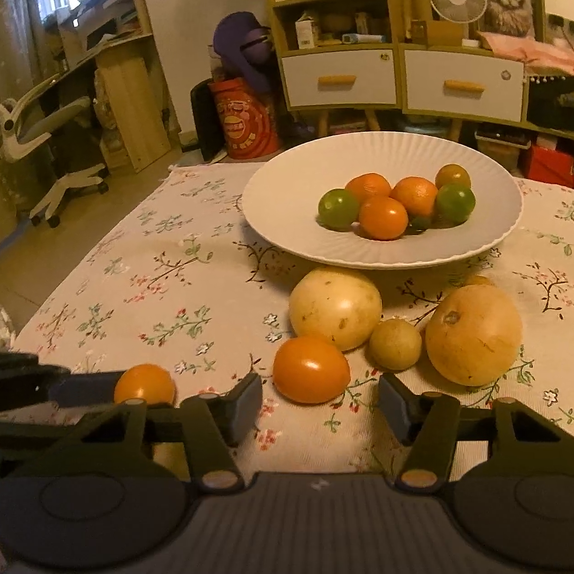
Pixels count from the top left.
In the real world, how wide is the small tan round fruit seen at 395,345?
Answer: roughly 2.8 centimetres
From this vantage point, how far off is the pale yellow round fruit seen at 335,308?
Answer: It's about 16.9 centimetres away.
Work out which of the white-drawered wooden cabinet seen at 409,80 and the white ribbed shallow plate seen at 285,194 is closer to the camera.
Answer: I'd say the white ribbed shallow plate.
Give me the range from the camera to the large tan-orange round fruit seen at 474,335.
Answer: Depth: 13.9 centimetres.
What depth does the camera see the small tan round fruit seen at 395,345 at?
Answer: I'd estimate 16.4 centimetres.
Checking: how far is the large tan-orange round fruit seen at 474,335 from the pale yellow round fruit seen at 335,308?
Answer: Around 6.9 centimetres.
